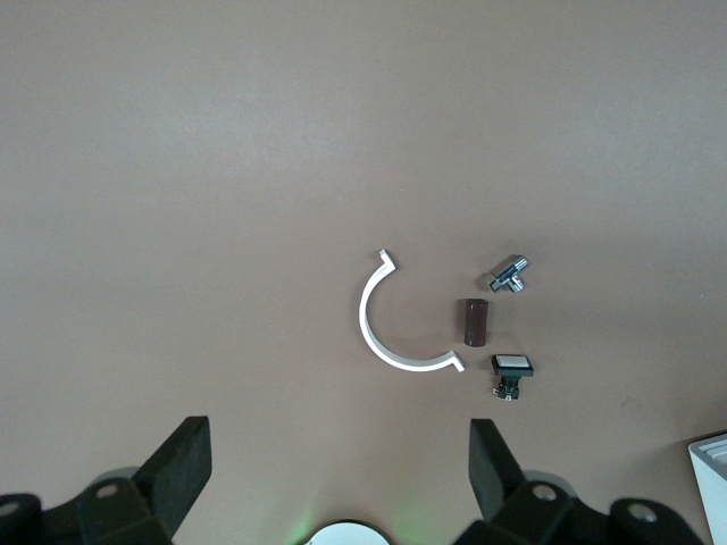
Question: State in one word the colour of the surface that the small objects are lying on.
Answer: Beige

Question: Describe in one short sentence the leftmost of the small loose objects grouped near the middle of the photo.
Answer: It is a white, C-shaped curved piece with bent ends.

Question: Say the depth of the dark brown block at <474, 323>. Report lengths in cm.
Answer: About 58.9 cm

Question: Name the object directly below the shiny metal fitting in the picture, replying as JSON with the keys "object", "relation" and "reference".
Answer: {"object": "dark brown cylinder", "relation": "below", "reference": "shiny metal fitting"}

